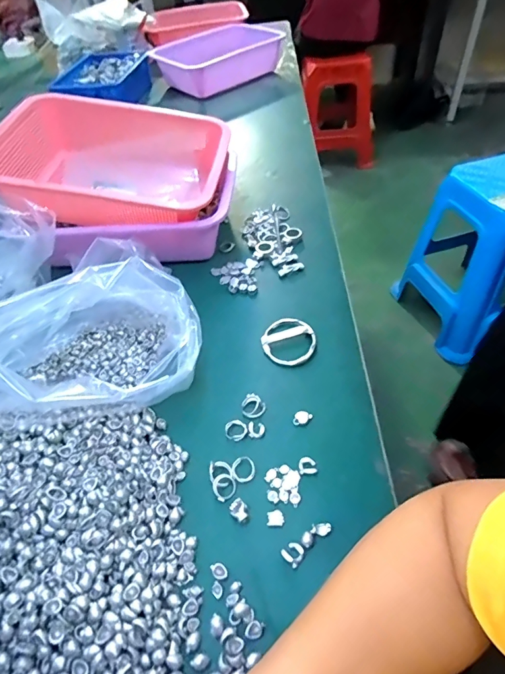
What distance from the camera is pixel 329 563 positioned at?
0.33 metres

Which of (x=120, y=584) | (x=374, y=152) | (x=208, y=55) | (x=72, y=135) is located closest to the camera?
(x=120, y=584)

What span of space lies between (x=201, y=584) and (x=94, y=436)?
16.0 cm

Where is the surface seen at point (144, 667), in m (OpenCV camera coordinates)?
(-0.074, 0.227, 0.291)

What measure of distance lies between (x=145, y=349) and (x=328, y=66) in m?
2.02

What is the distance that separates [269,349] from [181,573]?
23.5cm

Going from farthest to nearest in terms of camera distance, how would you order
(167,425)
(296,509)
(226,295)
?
(226,295)
(167,425)
(296,509)

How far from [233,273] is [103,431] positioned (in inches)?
10.77

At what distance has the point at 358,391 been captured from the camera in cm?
43.1

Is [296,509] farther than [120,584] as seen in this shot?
Yes

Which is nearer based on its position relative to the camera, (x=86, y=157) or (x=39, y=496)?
(x=39, y=496)

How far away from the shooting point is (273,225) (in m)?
0.64

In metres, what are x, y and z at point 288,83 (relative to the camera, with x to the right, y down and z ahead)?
(0.092, -0.647, 1.085)

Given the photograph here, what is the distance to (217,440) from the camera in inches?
16.29

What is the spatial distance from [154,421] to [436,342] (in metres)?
1.14

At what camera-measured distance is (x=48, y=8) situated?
3.585ft

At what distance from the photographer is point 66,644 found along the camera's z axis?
0.955 feet

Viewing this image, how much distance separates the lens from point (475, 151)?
2416 mm

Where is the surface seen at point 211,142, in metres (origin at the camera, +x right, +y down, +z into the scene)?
(-0.063, -0.299, 0.652)

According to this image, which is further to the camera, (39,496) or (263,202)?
(263,202)

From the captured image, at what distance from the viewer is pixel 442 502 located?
279mm

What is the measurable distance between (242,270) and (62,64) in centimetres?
100.2

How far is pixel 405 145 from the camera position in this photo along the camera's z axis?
2.36 metres
